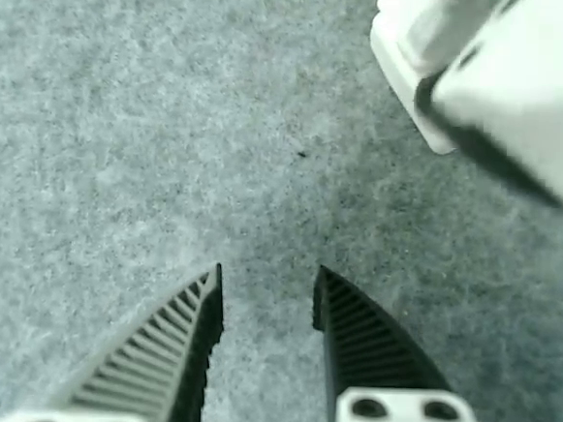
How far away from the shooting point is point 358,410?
0.254ft

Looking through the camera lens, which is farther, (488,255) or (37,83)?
(37,83)

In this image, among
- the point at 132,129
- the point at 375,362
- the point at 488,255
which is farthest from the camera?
the point at 132,129

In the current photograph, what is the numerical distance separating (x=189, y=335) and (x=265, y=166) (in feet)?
0.244

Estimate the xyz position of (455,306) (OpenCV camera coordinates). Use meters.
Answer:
(0.056, 0.030, 0.141)

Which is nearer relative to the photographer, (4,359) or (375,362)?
(375,362)

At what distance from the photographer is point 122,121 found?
164mm

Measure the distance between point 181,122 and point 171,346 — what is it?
0.306 feet

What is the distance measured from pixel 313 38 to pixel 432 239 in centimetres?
8.2

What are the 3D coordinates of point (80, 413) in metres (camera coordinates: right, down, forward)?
(-0.033, 0.034, 0.073)

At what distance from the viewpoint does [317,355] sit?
0.473 ft

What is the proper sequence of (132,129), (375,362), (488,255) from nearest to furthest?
(375,362) < (488,255) < (132,129)

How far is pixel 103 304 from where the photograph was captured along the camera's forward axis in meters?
0.156

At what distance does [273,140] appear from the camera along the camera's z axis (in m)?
0.155

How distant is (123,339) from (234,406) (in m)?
0.066

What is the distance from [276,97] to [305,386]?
100 millimetres

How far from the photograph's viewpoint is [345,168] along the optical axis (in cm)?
15.1

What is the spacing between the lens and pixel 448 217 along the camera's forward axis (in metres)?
0.145

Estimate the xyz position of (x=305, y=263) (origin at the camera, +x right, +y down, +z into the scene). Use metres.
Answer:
(0.008, 0.018, 0.149)

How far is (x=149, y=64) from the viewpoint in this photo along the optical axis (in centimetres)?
16.5

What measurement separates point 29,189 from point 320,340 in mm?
121

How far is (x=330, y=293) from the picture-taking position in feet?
0.384
